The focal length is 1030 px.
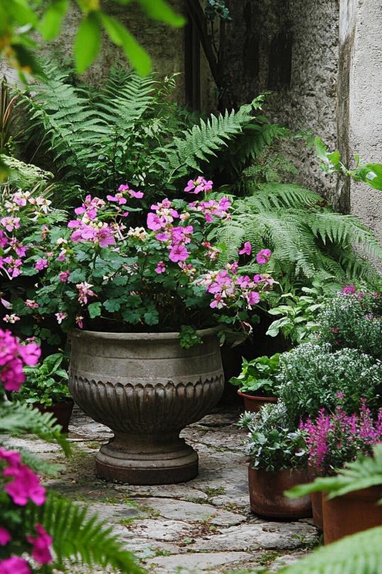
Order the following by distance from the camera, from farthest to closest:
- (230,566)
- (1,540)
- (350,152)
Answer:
1. (350,152)
2. (230,566)
3. (1,540)

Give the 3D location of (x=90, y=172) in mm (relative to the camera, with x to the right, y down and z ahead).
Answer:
(-639, -727, 6556)

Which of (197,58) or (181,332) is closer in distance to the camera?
(181,332)

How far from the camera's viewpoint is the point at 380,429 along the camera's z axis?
3.74 meters

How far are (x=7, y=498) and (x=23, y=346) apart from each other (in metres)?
0.44

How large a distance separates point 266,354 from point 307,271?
1.09 meters

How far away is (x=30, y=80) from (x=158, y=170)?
4.18ft

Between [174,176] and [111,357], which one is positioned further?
[174,176]

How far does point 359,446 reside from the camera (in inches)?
145

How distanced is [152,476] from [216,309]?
2.84ft

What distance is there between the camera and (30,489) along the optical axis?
7.49ft

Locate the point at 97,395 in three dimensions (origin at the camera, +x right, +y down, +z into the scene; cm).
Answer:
(-44, 51, 486)

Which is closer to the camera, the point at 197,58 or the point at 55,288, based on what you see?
the point at 55,288

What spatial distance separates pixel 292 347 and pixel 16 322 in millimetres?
1629

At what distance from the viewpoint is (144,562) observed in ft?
12.5

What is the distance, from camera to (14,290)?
601cm

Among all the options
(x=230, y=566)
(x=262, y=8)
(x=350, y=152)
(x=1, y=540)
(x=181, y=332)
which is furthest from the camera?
(x=262, y=8)

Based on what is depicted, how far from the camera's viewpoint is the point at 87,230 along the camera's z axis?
487 centimetres

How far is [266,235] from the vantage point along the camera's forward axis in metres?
5.93

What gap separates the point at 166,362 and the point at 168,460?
0.52m

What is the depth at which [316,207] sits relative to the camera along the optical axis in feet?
20.9

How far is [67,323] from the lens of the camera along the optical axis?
4.98 m

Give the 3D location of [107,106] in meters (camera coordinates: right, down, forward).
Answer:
(-0.55, -1.20, 6.83)
